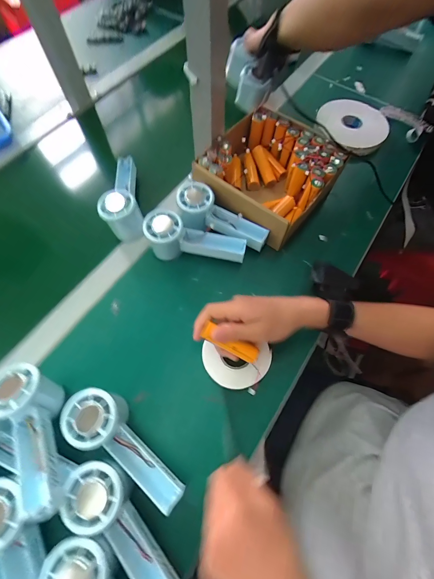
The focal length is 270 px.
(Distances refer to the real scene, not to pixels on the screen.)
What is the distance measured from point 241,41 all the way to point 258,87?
82 millimetres

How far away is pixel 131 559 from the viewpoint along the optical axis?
0.856 ft

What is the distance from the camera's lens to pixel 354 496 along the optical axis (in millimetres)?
300

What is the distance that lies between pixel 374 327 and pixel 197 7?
42.1 cm

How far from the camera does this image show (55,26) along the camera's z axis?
0.453 meters

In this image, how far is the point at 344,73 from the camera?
702mm

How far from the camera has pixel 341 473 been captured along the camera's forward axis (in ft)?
1.056

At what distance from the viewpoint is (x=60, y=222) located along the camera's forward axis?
3.216ft

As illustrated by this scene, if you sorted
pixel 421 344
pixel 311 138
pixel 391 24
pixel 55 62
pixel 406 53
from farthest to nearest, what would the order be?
pixel 406 53 → pixel 55 62 → pixel 311 138 → pixel 421 344 → pixel 391 24

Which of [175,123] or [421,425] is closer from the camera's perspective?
[421,425]

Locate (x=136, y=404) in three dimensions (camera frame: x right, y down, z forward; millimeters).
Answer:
(-104, 148, 341)

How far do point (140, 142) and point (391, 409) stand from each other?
0.723 metres

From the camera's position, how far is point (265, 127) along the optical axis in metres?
0.473

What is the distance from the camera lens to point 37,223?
0.940 meters

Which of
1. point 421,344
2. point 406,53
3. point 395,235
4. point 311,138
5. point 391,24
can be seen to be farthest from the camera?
point 406,53

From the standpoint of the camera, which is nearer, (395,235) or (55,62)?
(55,62)

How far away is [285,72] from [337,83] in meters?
0.143

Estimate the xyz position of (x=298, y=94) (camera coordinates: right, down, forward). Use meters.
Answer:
(0.206, -0.496, 0.677)

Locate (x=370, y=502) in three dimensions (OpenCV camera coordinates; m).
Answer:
(0.164, 0.229, 0.286)

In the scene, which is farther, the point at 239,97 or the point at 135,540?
the point at 239,97

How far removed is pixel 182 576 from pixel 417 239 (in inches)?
30.17

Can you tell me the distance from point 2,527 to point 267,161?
58.7 cm

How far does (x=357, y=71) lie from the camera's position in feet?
2.319
